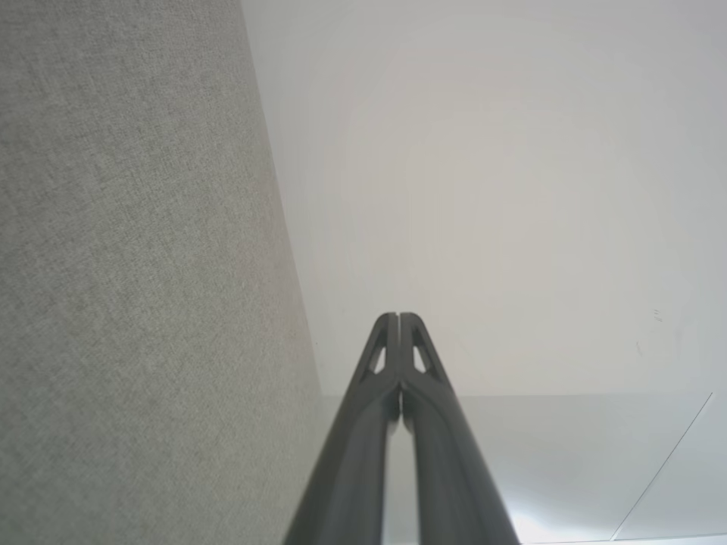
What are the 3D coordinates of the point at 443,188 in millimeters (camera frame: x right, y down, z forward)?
(122, -128, 561)

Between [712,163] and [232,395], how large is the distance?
66.2cm

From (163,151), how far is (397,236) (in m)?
0.427

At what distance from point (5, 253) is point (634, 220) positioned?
2.183 feet

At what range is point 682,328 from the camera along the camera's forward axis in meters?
0.589

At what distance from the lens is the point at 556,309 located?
62.0cm

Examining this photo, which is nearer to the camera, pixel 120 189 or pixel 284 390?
pixel 120 189

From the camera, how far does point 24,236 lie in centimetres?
13.8

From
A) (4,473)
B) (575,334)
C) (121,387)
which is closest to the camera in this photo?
(4,473)

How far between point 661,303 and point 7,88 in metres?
0.780

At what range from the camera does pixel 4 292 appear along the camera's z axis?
0.432 ft

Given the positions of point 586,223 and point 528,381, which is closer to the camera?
point 586,223

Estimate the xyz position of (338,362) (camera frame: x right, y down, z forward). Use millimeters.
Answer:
(-50, 183, 756)

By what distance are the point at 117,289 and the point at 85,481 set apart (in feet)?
0.266

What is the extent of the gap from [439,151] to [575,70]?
20.2 centimetres

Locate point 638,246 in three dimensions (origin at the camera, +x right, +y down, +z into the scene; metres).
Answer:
(0.435, -0.043, 0.539)

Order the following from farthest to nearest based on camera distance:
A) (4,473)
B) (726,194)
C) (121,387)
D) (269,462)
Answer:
(726,194) > (269,462) > (121,387) > (4,473)

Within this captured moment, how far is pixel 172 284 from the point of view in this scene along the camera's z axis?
21.4 centimetres

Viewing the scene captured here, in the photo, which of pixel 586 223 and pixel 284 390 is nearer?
pixel 284 390

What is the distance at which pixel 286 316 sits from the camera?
41.2 centimetres

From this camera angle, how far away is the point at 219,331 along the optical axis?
265 millimetres

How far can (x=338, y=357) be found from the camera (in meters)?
0.750

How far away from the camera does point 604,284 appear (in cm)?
57.9
